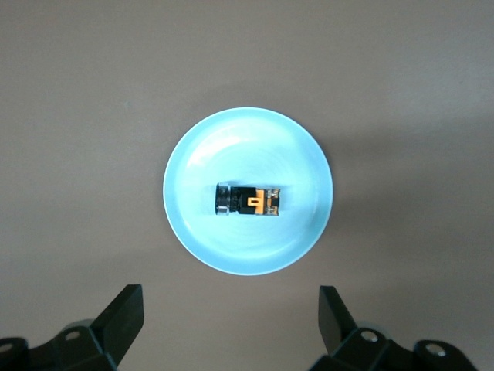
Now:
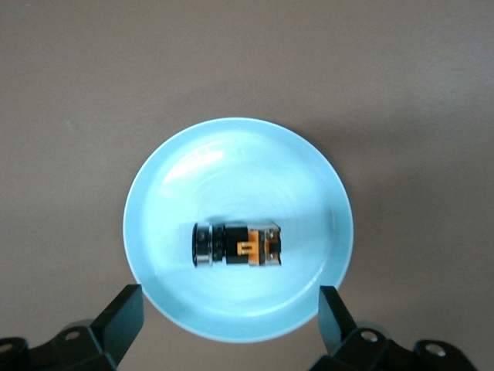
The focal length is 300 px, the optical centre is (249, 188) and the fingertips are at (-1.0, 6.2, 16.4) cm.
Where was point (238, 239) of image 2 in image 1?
[248, 195]
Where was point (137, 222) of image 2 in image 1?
[173, 182]
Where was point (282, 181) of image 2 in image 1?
[283, 157]
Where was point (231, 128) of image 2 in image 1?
[248, 115]
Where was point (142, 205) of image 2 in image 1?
[177, 169]
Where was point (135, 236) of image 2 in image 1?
[171, 192]
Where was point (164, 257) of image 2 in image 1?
[192, 210]
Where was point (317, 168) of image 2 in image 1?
[310, 149]
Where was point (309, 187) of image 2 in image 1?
[303, 164]
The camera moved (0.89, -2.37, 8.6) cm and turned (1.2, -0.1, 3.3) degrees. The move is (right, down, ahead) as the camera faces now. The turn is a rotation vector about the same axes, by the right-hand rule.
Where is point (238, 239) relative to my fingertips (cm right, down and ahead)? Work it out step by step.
Match in image 1: (248, 195)
Lens distortion: small
With the camera's turn undone = (248, 195) rotated by (-1.2, 0.1, -3.3) degrees = (249, 201)
Shift in y = 201 - 239 = -38 px
Pixels from centre = 201 - 188 = 13 px
Depth = (focal length × move down - pixels from centre × move ahead) / shift = (300 × (-2.37) - 13 × 8.6) / (-38) = (-711 - 111.8) / (-38) = -822.8 / (-38) = 21.7 cm
Right of the camera = (x - centre x) × depth / focal length = (238 - 249) × 21.7 / 300 = -0.8 cm
Down from the camera = (y - centre y) × depth / focal length = (239 - 188) × 21.7 / 300 = 3.7 cm
Offset = (right, down, depth) - fingertips = (-0.8, 3.7, 21.7) - (-1.0, 6.2, 16.4) = (0.2, -2.5, 5.3) cm
Between the fingers? no
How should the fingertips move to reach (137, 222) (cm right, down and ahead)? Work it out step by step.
Match in image 1: (173, 182)
Lens distortion: small
With the camera's turn undone = (173, 182) rotated by (-1.2, 0.1, -3.3) degrees = (174, 193)
Shift in x = 174 - 137 = 37 px
Pixels from centre = 174 - 249 = -75 px
Depth = (focal length × move right - pixels from centre × move ahead) / shift = (300 × 0.89 - (-75) × 8.6) / 37 = (267 - (-645)) / 37 = 912 / 37 = 24.6 cm
Right of the camera = (x - centre x) × depth / focal length = (137 - 249) × 24.6 / 300 = -9.2 cm
Down from the camera = (y - centre y) × depth / focal length = (222 - 188) × 24.6 / 300 = 2.8 cm
Offset = (right, down, depth) - fingertips = (-9.2, 2.8, 24.6) - (-1.0, 6.2, 16.4) = (-8.2, -3.4, 8.2) cm
Between the fingers? no
